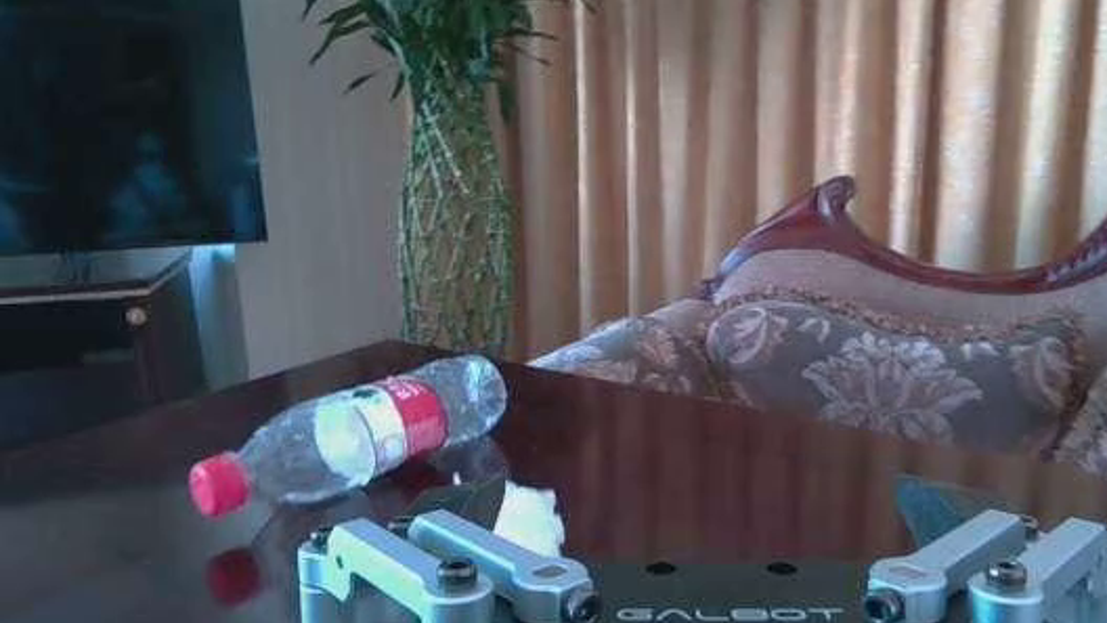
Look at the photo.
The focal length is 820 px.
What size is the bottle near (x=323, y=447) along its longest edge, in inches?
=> close to 8.2 inches
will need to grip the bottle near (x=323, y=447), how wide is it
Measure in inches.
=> My estimate is 2.3 inches.
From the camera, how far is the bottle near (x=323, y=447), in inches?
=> The depth is 19.3 inches.
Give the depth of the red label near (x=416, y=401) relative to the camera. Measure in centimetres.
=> Roughly 53.6 centimetres.
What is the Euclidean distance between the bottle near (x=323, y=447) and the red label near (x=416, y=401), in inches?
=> Somewhere around 2.6 inches.
